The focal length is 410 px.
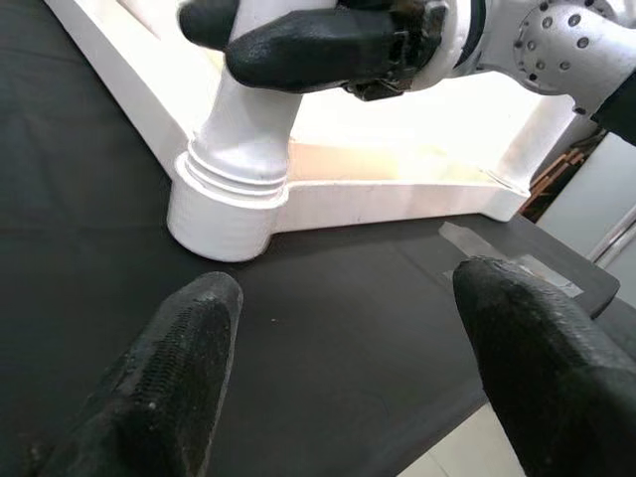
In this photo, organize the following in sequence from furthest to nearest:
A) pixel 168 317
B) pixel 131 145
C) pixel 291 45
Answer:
pixel 131 145 → pixel 291 45 → pixel 168 317

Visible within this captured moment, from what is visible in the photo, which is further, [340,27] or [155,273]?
[155,273]

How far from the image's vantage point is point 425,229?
0.411 meters

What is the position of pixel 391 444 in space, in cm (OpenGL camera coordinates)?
(3.4, -10.1, -19.8)

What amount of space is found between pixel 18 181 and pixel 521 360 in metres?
0.275

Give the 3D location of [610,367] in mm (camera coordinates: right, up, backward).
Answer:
(41, -18, -57)

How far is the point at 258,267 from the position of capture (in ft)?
0.835

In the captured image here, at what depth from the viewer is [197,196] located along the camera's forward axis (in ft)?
0.701

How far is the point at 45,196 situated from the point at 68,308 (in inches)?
3.48

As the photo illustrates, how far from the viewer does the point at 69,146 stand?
0.276 m

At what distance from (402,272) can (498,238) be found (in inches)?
8.65

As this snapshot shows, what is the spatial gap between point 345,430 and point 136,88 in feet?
0.882

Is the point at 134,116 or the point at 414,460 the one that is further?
the point at 134,116

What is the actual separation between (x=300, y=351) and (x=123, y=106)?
0.819ft

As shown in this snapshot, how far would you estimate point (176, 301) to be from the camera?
0.267 feet

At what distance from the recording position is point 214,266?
237mm

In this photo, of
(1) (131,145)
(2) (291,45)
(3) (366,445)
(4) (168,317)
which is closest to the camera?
(4) (168,317)

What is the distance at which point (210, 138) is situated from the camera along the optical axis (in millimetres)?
209

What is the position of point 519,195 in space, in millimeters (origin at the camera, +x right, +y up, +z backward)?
(255, 56, -519)

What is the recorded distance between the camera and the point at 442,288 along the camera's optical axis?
32.7 cm

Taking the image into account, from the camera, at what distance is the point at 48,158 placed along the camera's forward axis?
0.853 ft

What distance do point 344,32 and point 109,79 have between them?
0.273 m
